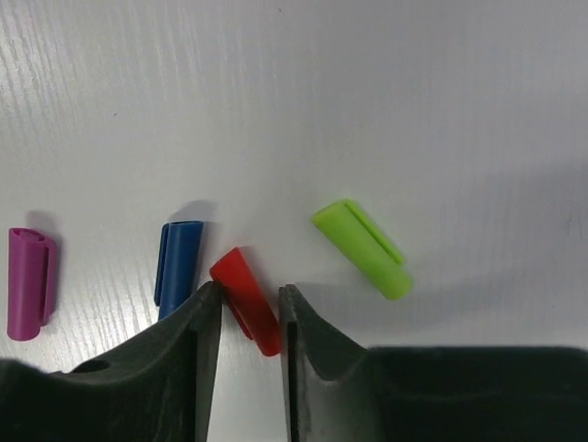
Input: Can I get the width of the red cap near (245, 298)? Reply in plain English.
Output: Maybe 0.014 m.
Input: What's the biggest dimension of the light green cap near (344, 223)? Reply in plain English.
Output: 0.041 m end to end.
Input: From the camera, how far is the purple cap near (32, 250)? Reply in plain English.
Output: About 0.141 m.
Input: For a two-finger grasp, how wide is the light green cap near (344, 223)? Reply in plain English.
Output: I'd estimate 0.015 m.
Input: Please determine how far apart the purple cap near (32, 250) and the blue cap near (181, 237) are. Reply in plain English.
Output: The distance is about 0.053 m.
